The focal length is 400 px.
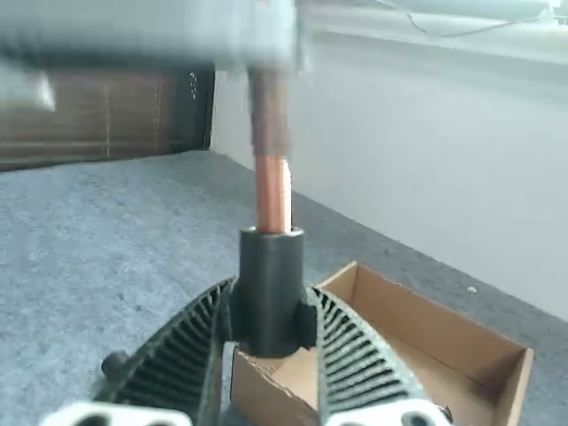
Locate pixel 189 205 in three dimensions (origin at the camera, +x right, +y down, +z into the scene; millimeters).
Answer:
(-143, -11, 544)

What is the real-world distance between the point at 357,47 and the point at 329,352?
501mm

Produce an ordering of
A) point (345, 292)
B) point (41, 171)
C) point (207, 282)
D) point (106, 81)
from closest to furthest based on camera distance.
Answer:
point (345, 292)
point (207, 282)
point (41, 171)
point (106, 81)

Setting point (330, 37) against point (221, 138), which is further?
point (221, 138)

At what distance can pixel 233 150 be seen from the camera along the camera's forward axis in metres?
0.742

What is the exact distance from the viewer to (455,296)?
0.433 meters

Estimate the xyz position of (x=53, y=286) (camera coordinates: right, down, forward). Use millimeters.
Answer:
(-211, 64, 351)

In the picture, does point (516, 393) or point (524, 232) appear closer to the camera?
point (516, 393)

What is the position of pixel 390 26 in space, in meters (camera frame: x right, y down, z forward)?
(0.111, -0.217, 0.467)

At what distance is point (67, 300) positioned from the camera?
0.338 metres

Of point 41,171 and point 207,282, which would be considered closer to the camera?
point 207,282

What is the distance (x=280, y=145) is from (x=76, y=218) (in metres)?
0.430

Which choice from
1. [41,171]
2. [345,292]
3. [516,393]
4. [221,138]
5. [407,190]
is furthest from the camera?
[221,138]

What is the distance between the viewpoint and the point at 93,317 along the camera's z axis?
0.324 meters

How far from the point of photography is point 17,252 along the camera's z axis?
38.8 cm

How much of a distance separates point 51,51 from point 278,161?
59mm

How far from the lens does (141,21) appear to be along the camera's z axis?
0.082 m

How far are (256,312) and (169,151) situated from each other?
699 mm

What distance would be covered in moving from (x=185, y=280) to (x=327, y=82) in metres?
0.342

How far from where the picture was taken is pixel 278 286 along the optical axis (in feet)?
0.356

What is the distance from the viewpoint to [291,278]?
0.361ft

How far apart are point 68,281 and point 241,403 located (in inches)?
8.13

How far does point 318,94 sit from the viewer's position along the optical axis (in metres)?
0.581
